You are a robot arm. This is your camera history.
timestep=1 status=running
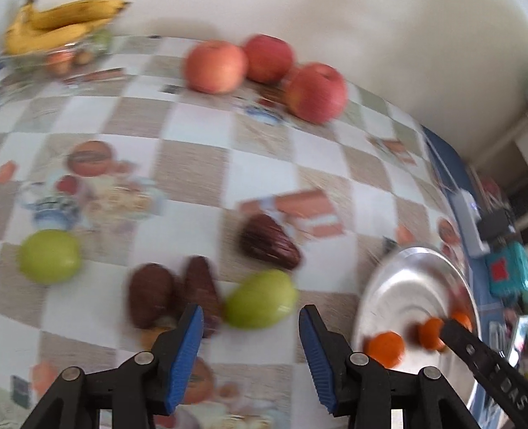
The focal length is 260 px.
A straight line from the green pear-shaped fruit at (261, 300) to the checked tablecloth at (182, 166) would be 14cm long.
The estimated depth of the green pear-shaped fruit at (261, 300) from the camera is 16cm.
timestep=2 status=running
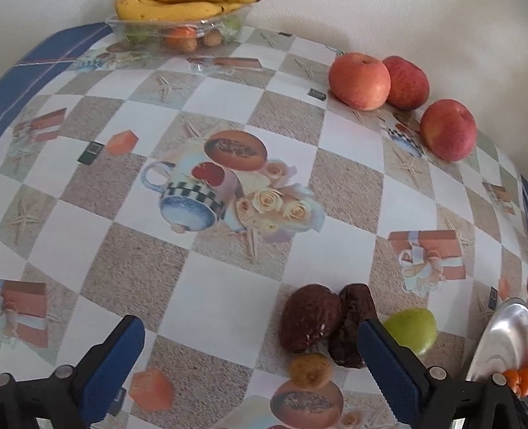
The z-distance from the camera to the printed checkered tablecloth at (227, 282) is 17cm.
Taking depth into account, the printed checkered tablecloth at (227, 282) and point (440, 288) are 19cm apart.
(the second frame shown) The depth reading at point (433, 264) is 19cm.
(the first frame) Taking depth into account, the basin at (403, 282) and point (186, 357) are 24cm apart.
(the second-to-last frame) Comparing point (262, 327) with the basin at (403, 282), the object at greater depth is the basin at (403, 282).
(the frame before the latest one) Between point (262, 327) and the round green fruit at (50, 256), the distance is 15cm.
